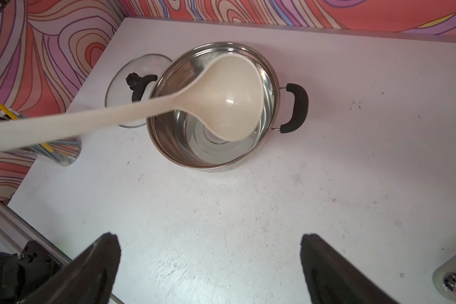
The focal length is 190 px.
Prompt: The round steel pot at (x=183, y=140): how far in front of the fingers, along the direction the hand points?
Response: roughly 35 centimetres

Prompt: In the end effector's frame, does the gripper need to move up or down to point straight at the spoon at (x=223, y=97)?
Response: up

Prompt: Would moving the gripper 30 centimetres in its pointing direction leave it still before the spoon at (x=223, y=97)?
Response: no

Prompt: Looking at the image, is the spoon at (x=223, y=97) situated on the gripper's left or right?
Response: right

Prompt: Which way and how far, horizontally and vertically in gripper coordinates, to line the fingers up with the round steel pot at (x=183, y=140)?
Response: left by 8 centimetres, down by 13 centimetres

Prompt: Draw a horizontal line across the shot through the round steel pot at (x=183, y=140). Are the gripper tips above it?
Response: no

